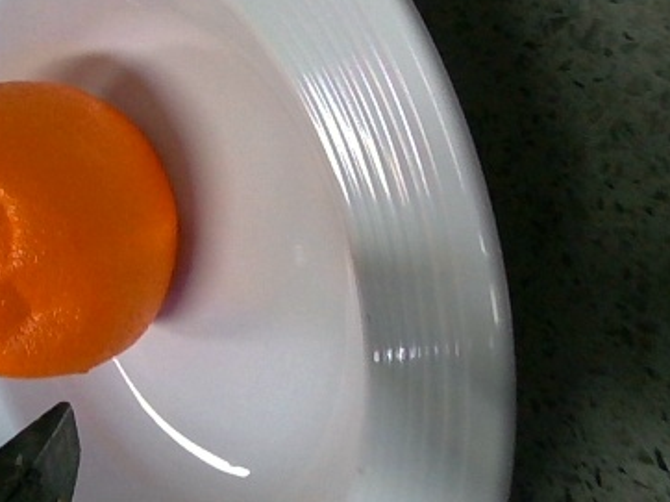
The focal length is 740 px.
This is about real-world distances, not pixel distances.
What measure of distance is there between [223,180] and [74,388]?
3.71 inches

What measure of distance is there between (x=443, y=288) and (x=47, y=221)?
0.09 meters

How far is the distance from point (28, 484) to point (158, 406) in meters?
0.13

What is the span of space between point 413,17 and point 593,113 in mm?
39

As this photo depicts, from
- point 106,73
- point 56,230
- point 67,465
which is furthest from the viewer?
point 106,73

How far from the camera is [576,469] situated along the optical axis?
0.14 metres

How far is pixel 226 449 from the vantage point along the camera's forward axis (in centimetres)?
19.0

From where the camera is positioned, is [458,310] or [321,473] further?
[321,473]

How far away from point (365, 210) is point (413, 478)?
46mm

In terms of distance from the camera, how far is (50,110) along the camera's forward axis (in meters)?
0.16

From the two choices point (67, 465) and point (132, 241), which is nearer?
point (67, 465)

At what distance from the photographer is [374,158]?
0.369ft

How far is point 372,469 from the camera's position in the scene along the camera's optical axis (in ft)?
0.43

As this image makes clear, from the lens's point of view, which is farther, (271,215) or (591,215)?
(271,215)

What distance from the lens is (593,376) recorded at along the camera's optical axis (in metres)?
0.14

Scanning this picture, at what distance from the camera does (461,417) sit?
0.368ft

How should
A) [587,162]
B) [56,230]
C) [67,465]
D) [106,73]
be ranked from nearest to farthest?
[67,465] → [587,162] → [56,230] → [106,73]

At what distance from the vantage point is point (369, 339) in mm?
123

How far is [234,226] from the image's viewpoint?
0.565 feet

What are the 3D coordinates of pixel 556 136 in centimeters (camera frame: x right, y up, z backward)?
(3.8, 2.0, -12.9)

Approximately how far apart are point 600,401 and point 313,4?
0.09 meters

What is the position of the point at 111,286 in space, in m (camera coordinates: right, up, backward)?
(-0.050, -0.008, -0.162)

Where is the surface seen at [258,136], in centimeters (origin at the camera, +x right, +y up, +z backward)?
(-1.7, 2.5, -16.0)
